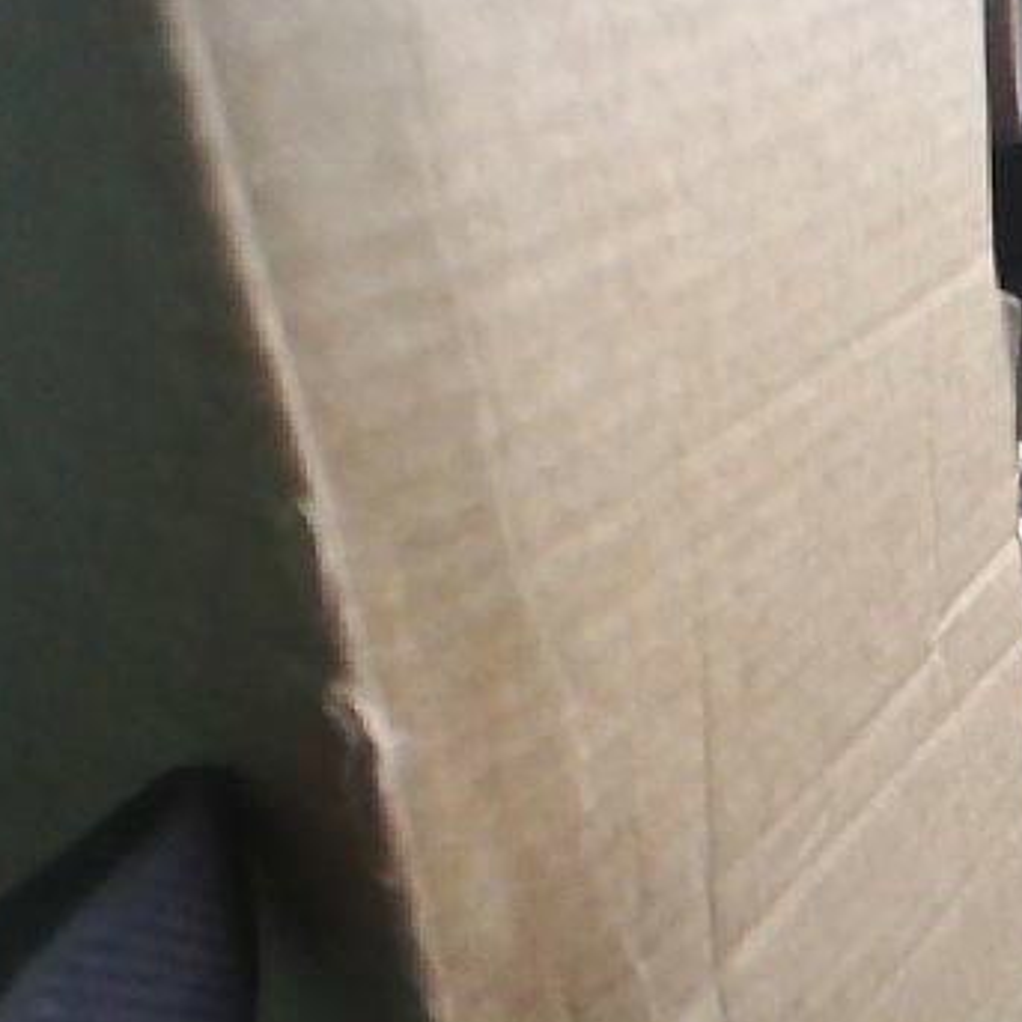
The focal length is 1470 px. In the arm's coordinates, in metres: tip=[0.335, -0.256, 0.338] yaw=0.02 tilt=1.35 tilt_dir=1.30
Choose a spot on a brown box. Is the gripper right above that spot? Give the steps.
Brown box: pixel (370, 323)
Where the gripper would land: (565, 918)
Gap right in the image ~ -0.046 m
Gap up in the image ~ 0.017 m
Image right, in the arm's axes = (cos(yaw), sin(yaw)) = (cos(0.02), sin(0.02)) = (1.000, 0.020)
Image up, in the arm's axes = (-sin(yaw), cos(yaw)) = (-0.020, 1.000)
Move = gap right * image right + gap up * image up = -0.046 * (1.000, 0.020) + 0.017 * (-0.020, 1.000) = (-0.046, 0.016) m
New position = tip + move = (0.335, -0.256) + (-0.046, 0.016) = (0.289, -0.240) m
Distance to move = sqrt((-0.046)**2 + 0.016**2) = 0.049 m
Lined up (within 0.02 m)? 0.049 >= 0.02, so no
